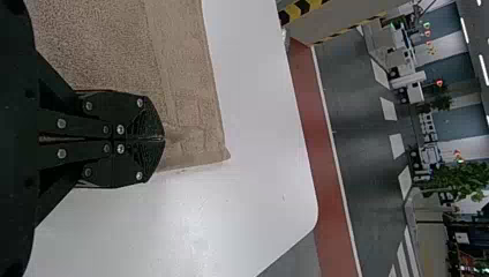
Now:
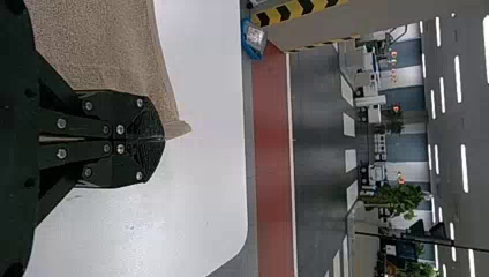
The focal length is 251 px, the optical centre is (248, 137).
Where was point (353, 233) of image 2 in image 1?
[414, 223]
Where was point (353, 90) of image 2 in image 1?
[387, 72]
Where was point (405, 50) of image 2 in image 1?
[439, 18]
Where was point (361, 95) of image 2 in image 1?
[396, 75]
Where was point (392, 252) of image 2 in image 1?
[464, 240]
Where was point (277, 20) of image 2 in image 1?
[297, 15]
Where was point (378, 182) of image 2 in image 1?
[433, 165]
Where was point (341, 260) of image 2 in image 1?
[406, 253]
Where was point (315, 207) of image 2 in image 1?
[367, 199]
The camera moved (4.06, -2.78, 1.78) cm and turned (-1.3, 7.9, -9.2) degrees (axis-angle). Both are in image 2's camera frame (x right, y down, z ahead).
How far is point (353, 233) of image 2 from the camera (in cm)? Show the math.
In image 1: (414, 223)
Lens distortion: small
Without the rotation = (414, 223) rotated by (1.3, -7.9, 9.2) degrees = (354, 232)
Parallax in x = 354 − 353 = 1 px, too small to triangulate
Depth ≈ 598.6 cm
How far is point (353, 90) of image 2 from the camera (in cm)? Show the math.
In image 1: (387, 72)
Lens distortion: small
Without the rotation = (387, 72) rotated by (1.3, -7.9, 9.2) degrees = (354, 89)
Parallax in x = 354 − 353 = 1 px, too small to triangulate
Depth ≈ 816.1 cm
